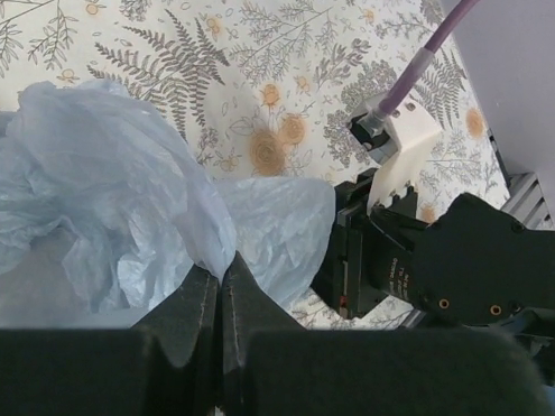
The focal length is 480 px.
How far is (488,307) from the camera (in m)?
0.226

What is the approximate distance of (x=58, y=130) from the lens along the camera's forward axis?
15.9cm

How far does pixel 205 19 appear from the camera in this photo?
0.405 metres

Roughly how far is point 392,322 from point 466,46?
43.4 cm

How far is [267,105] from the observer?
0.441 meters

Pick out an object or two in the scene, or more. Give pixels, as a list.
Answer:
- film (77, 200)

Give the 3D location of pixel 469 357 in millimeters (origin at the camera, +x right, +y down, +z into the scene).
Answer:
(13, 10, 35)

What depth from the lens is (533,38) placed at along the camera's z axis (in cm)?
67.0

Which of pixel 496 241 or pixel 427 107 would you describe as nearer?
pixel 496 241

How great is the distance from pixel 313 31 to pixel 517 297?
35.2 centimetres

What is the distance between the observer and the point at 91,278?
16.9cm

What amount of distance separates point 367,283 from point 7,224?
0.772ft

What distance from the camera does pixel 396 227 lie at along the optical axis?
0.325 metres

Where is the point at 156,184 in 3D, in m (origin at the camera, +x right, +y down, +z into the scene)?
(-0.038, -0.007, 0.149)

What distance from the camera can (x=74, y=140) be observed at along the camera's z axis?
0.158m

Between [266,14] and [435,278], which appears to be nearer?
[435,278]

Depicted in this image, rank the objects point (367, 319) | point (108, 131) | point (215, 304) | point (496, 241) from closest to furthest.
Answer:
point (215, 304) < point (108, 131) < point (496, 241) < point (367, 319)

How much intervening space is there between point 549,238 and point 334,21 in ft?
1.190
